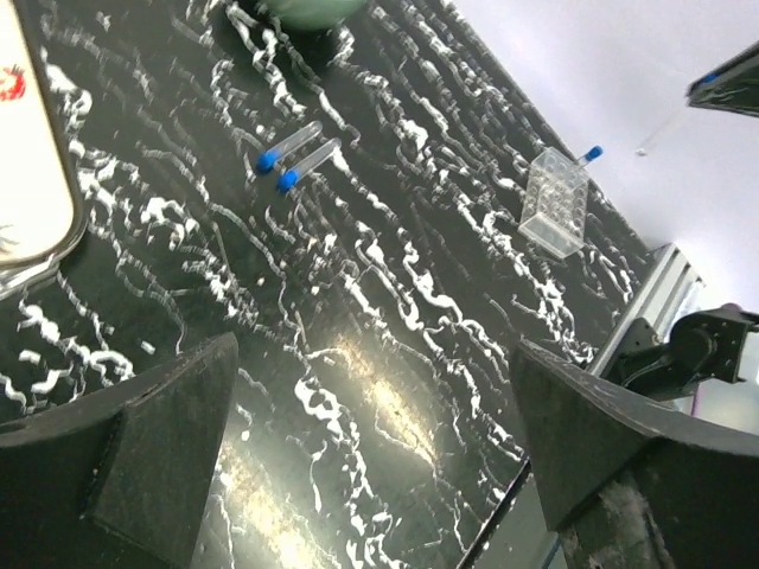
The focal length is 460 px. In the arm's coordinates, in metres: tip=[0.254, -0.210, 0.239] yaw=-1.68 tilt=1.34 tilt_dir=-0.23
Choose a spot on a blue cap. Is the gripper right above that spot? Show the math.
Blue cap: pixel (288, 178)
Spot straight below the gripper: (231, 437)
Error right in the picture ≈ 0.016 m
Error up in the picture ≈ 0.233 m
Picture right, in the arm's axes = (cos(yaw), sin(yaw)) = (cos(-1.68), sin(-1.68)) = (-0.109, -0.994)
Picture up, in the arm's axes = (-sin(yaw), cos(yaw)) = (0.994, -0.109)
Move = error right × picture right + error up × picture up = 0.016 × (-0.109, -0.994) + 0.233 × (0.994, -0.109) = (0.230, -0.041) m
Goal = tip + move = (0.254, -0.210) + (0.230, -0.041) = (0.484, -0.251) m
Length of the move = √(0.230² + (-0.041)²) = 0.234 m
Lined up (within 0.02 m)? 0.234 ≥ 0.02, so no
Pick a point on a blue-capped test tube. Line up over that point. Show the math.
Blue-capped test tube: pixel (312, 129)
Spot straight below the gripper: (231, 437)
Error right in the picture ≈ 0.036 m
Error up in the picture ≈ 0.311 m
Picture right, in the arm's axes = (cos(yaw), sin(yaw)) = (cos(-1.68), sin(-1.68)) = (-0.109, -0.994)
Picture up, in the arm's axes = (-sin(yaw), cos(yaw)) = (0.994, -0.109)
Move = error right × picture right + error up × picture up = 0.036 × (-0.109, -0.994) + 0.311 × (0.994, -0.109) = (0.305, -0.070) m
Goal = tip + move = (0.254, -0.210) + (0.305, -0.070) = (0.559, -0.280) m
Length of the move = √(0.305² + (-0.070)²) = 0.313 m
Lined up to begin with (within 0.02 m)? 0.313 ≥ 0.02, so no
